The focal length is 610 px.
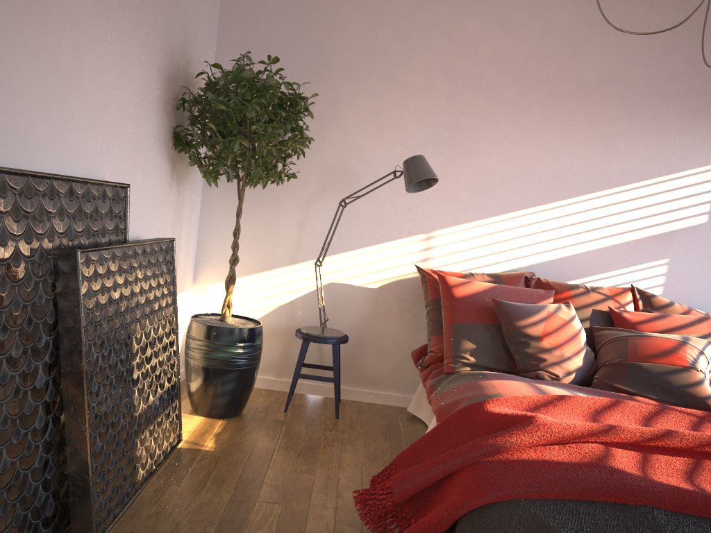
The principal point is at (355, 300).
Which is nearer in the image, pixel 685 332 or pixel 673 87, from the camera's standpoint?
pixel 685 332

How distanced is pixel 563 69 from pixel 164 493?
336 centimetres

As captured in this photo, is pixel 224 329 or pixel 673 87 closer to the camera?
pixel 224 329

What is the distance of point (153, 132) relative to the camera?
2984 millimetres

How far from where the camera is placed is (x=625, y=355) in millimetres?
3194

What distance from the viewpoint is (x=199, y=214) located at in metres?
4.02

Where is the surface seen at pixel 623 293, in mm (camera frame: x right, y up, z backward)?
(1662, 40, -3818)

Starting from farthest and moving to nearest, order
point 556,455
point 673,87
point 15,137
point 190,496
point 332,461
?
1. point 673,87
2. point 332,461
3. point 190,496
4. point 556,455
5. point 15,137

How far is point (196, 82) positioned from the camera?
140 inches

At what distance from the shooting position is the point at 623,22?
383 centimetres

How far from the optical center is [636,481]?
6.43 ft

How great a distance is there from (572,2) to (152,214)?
2854 mm

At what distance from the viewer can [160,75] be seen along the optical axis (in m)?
2.96

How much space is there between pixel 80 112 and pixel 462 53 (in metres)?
2.51

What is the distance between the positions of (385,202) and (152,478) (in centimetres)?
222

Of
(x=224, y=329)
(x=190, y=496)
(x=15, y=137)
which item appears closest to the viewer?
(x=15, y=137)

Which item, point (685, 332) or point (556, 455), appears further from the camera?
point (685, 332)

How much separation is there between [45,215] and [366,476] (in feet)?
6.09

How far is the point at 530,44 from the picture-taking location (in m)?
3.86

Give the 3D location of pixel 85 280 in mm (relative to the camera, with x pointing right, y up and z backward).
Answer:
(-896, 67, -2041)

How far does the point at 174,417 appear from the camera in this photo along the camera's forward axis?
3.02m

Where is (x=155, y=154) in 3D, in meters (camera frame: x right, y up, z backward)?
(-0.99, 0.72, -3.04)

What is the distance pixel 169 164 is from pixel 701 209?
3.31 meters
